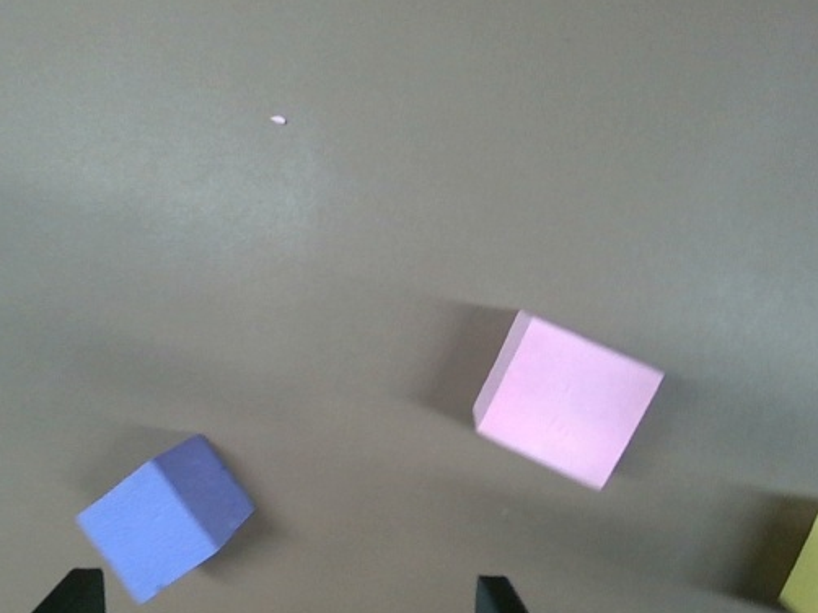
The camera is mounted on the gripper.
Q1. In a swap of the light blue cube near (183, 504) and the pink block near (562, 401), is the light blue cube near (183, 504)'s trip across the image toward the right or left?
(A) right (B) left
A1. (A)

Q2. For someone standing opposite the camera and facing it, is the light blue cube near (183, 504) to their left or right of the pink block near (562, 401)?
(A) left (B) right
A2. (B)

